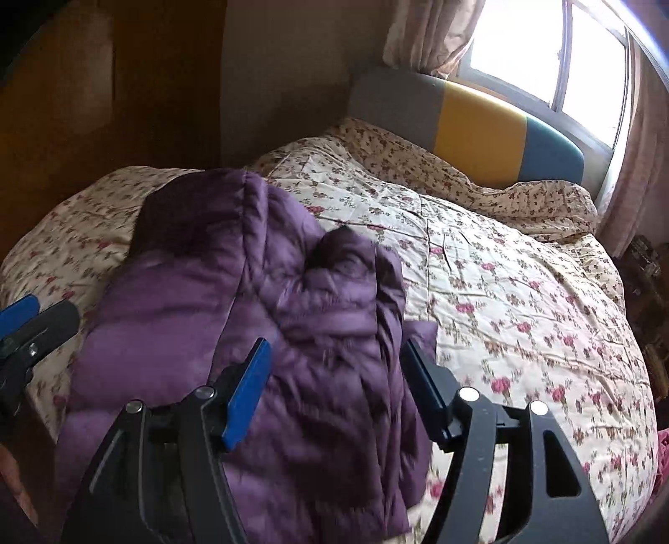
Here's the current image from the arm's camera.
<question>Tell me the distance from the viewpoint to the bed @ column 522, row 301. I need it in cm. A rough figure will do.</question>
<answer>around 31 centimetres</answer>
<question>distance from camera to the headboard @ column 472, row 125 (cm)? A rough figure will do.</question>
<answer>around 75 centimetres</answer>
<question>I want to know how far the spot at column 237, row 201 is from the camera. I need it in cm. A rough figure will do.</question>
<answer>around 16 centimetres</answer>
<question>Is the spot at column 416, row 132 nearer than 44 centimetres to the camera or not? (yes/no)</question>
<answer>no</answer>
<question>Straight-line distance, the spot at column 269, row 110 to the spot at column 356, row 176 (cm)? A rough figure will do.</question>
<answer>around 100 centimetres</answer>
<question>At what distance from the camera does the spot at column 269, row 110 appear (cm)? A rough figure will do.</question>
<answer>around 124 centimetres</answer>
